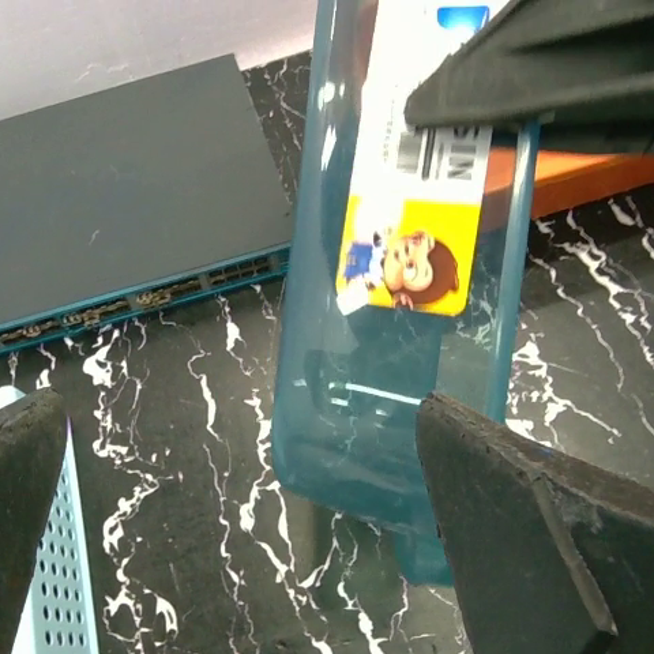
<question>How much left-right adjustment before the fingers are lined up with the container at 365,360? Measure in inches. Roughly is fine.</question>
<answer>The off-center distance of the container at 365,360 from the gripper centerline is 2 inches to the right.</answer>
<question>If the end effector travels 3.1 inches straight along where it's pointed, does it stop short of the container at 365,360?</question>
<answer>no</answer>
<question>How far in front of the tool tip does the label at 421,169 sit along the gripper's pointing direction, ignoring sideways offset? Measure in inches. Roughly is fine.</question>
<answer>The label at 421,169 lies ahead of the gripper tips, along the gripper axis, by 4 inches.</answer>
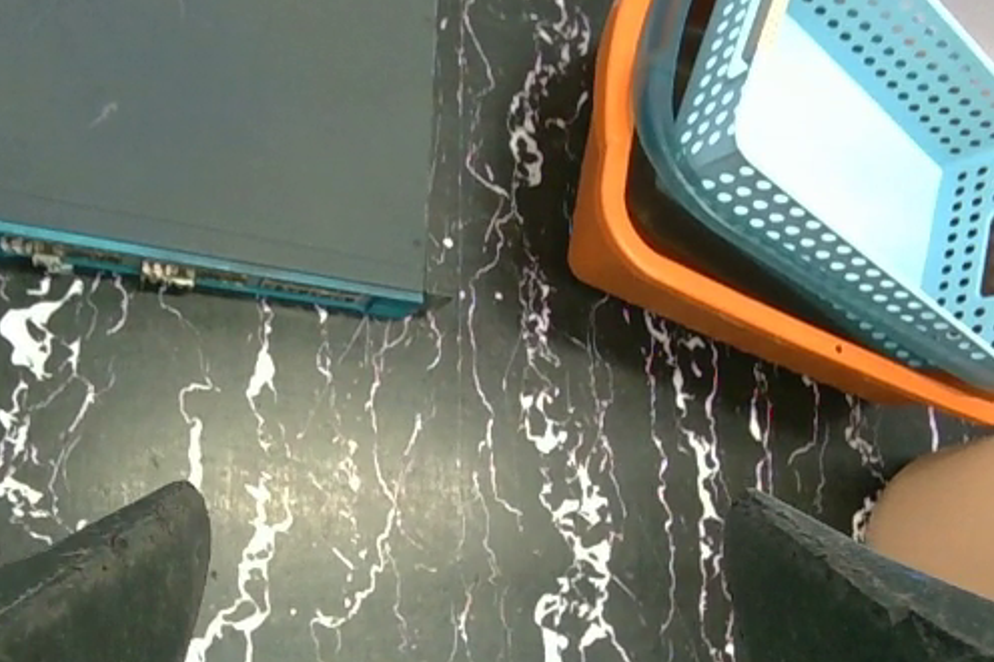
<question>How much left-right adjustment before the fingers are lined up with the orange tray at 620,263? Measure in inches. Roughly is fine.</question>
<answer>The off-center distance of the orange tray at 620,263 from the gripper centerline is 4 inches to the right.</answer>
<question>If the end effector travels 23 inches straight along where it's pointed, does it stop short of the orange tray at 620,263?</question>
<answer>no</answer>
